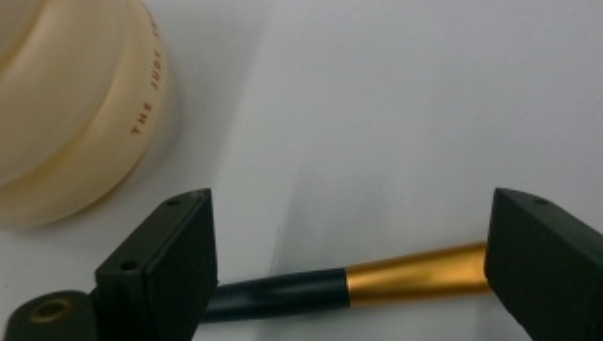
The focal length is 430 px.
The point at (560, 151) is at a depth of 15 centimeters.
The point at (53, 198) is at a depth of 14 centimeters.
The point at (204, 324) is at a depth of 14 centimeters.
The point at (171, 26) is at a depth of 18 centimeters.
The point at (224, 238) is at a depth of 15 centimeters.
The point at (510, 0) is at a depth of 17 centimeters.
